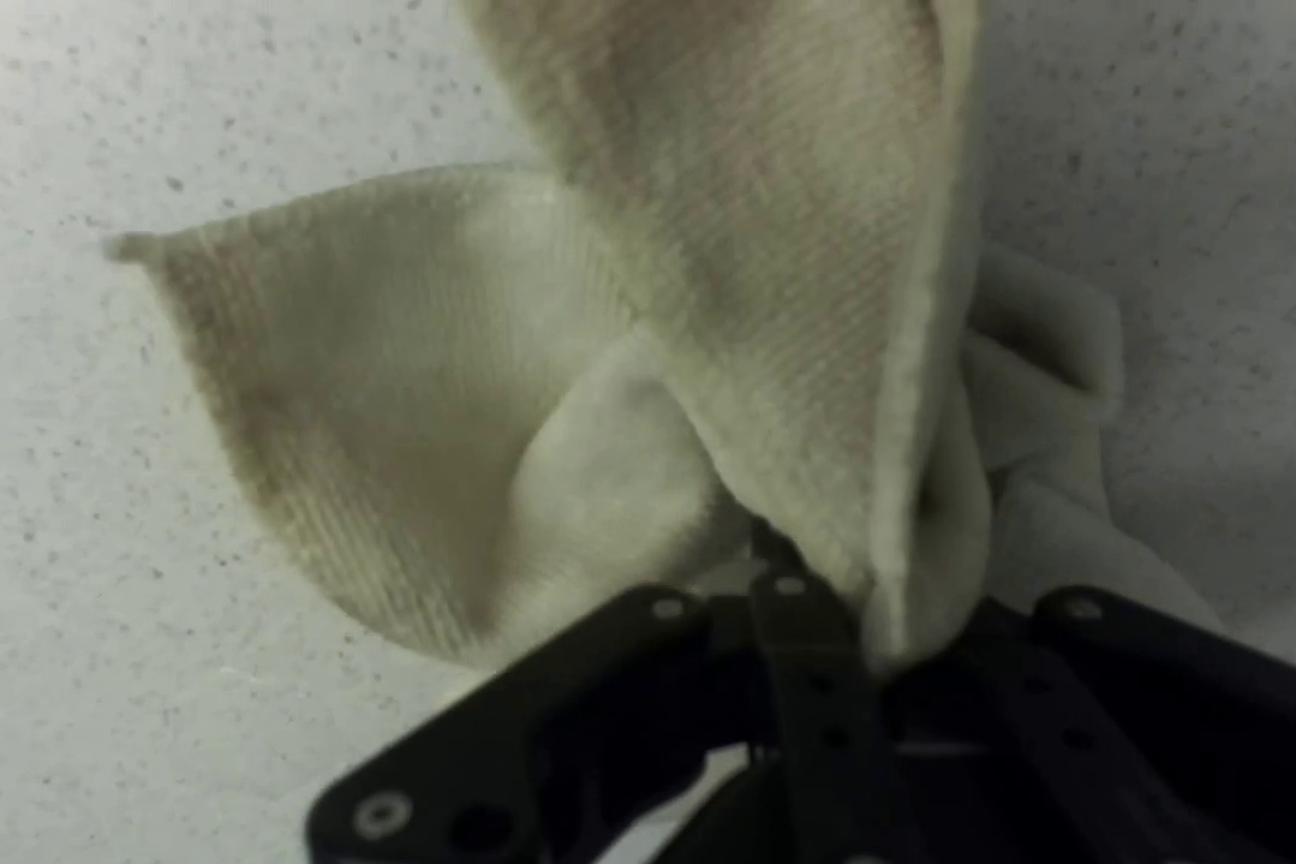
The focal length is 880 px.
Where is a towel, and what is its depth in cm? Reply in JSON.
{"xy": [584, 356], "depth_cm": 16.2}
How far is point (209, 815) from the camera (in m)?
0.237
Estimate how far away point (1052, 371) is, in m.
0.158
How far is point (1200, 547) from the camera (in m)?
0.183
